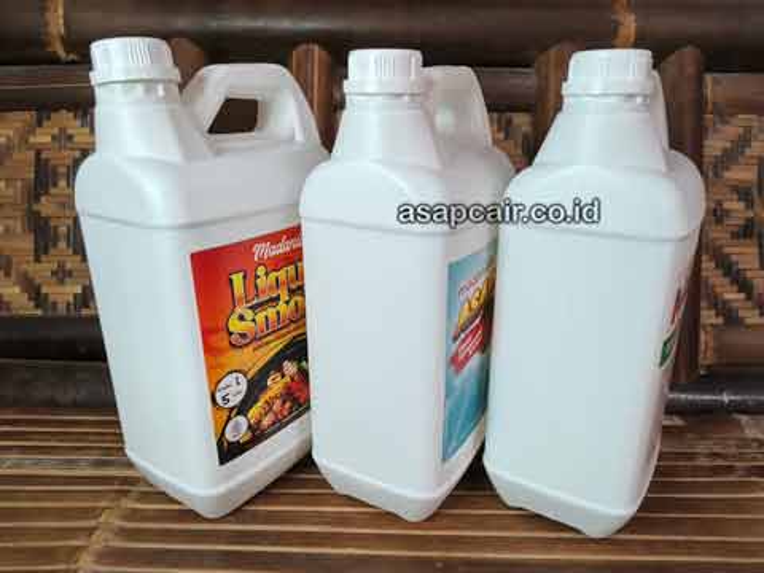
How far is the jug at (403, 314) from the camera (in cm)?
40.1
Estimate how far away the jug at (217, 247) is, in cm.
39.9
